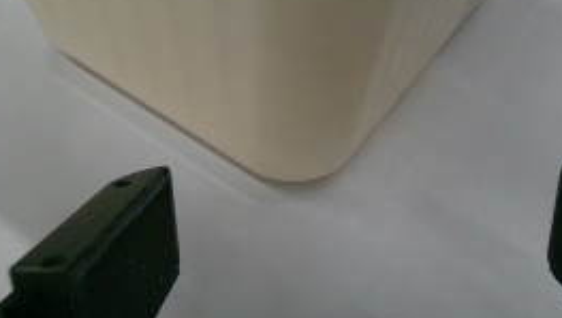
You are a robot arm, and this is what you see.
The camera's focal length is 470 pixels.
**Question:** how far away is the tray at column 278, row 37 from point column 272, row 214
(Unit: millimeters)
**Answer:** 65 millimeters

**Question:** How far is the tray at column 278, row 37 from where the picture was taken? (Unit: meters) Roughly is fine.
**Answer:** 0.10 meters

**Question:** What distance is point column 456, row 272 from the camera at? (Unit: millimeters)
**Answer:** 137 millimeters

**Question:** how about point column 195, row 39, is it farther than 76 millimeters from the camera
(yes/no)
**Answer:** Yes

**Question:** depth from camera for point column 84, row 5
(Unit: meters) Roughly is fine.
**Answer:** 0.14 meters

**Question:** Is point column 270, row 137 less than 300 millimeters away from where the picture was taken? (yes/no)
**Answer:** Yes

